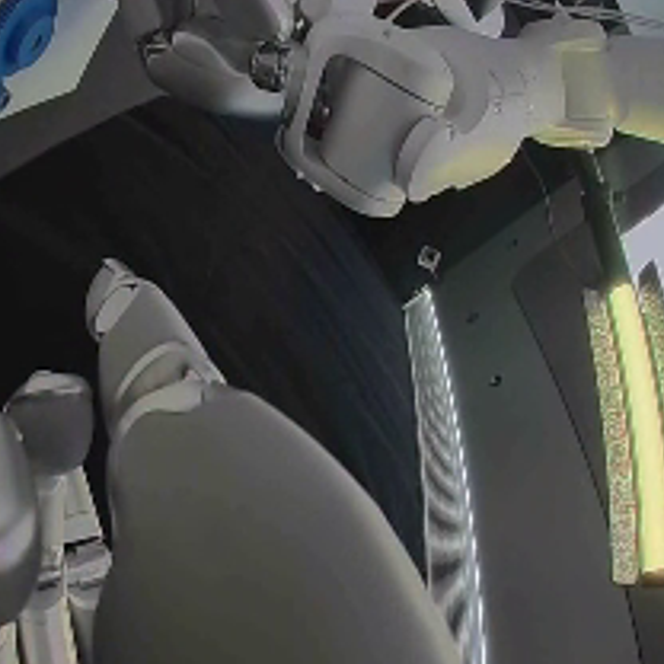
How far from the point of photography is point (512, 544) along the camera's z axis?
60.94 inches

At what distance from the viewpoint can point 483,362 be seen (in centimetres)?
229.2

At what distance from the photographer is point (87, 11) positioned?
0.963 ft

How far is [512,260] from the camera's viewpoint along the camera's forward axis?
8.833ft

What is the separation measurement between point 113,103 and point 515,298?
2.325 m

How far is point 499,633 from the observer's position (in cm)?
133.6

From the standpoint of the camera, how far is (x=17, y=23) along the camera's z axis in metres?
0.201

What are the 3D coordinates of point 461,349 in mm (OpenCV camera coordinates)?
(723, 56, 2460)

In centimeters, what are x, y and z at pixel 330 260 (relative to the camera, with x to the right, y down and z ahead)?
(-0.1, -28.1, 217.9)

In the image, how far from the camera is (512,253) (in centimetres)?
273.0

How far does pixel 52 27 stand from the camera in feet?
0.759

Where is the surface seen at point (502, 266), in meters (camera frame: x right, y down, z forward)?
(1.059, -0.346, 2.704)

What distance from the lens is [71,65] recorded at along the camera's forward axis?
1.091 feet
